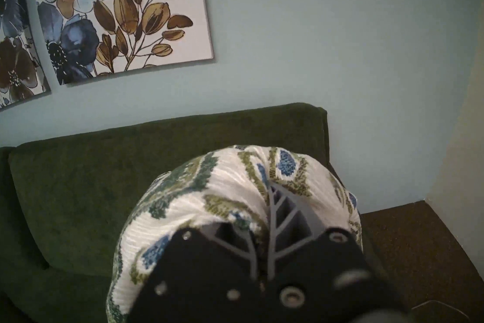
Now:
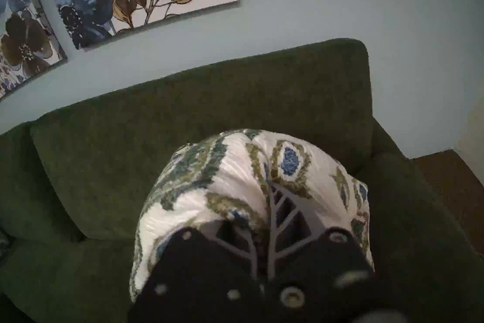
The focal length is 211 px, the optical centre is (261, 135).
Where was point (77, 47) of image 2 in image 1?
[60, 83]
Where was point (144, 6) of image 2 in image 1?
[125, 54]
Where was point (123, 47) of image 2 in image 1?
[102, 89]
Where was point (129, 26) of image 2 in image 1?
[110, 71]
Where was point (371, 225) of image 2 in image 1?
hidden
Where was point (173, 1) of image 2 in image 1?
[152, 53]
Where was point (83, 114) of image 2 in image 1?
[54, 152]
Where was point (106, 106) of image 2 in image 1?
[75, 147]
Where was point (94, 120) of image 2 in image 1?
[63, 159]
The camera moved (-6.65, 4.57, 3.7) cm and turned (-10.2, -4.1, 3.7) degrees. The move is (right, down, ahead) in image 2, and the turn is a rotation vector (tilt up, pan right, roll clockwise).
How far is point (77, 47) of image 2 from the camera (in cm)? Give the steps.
Match in image 1: (60, 83)
Lens distortion: too large to triangulate
Depth by eye ≈ 65.0 cm
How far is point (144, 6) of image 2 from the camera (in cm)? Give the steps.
Match in image 1: (125, 54)
Lens distortion: too large to triangulate
Depth by eye ≈ 60.8 cm
